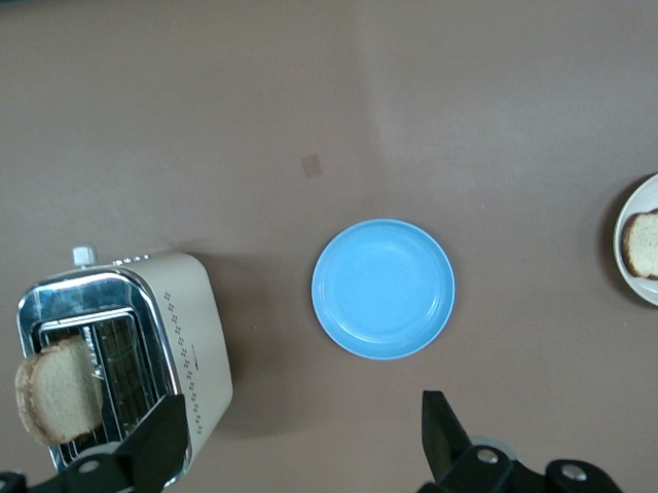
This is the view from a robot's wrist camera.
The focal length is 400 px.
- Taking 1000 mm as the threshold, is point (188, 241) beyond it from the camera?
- no
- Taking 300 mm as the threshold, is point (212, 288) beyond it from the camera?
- yes
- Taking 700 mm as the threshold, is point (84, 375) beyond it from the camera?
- no
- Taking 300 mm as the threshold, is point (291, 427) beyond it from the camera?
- yes
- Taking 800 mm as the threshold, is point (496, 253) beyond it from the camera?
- no
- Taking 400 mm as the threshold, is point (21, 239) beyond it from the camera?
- yes
